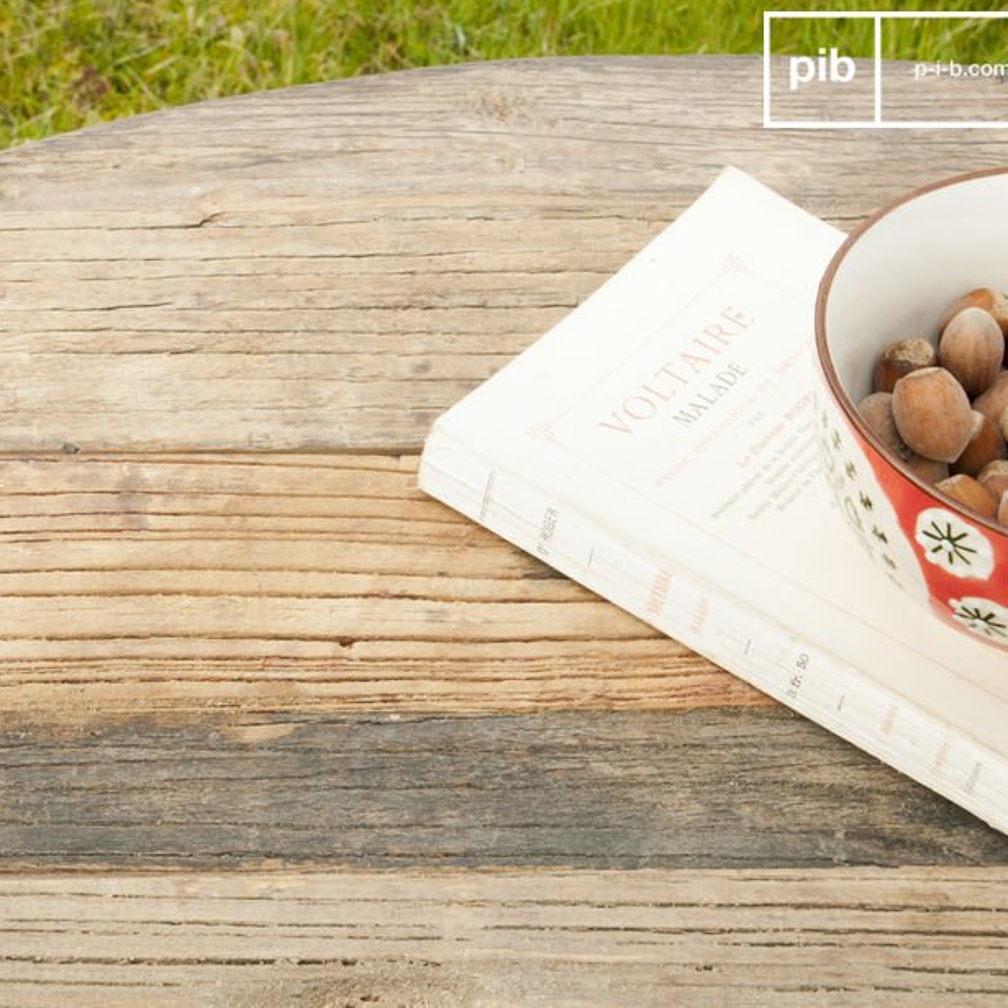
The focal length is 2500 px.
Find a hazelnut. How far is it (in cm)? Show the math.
Position in the image: (935, 413)
Edge pixels: (899, 379), (964, 446)
Size in the image = sqrt((964 - 899)^2 + (446 - 379)^2) = 93 px
Actual size ≈ 2.2 cm
Distance from the camera = focal length * actual size / size in the image = 2500 * 2.2 / 93 = 59.1 cm
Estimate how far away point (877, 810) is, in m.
0.59
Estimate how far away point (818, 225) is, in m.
0.70
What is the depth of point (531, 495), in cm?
63.2
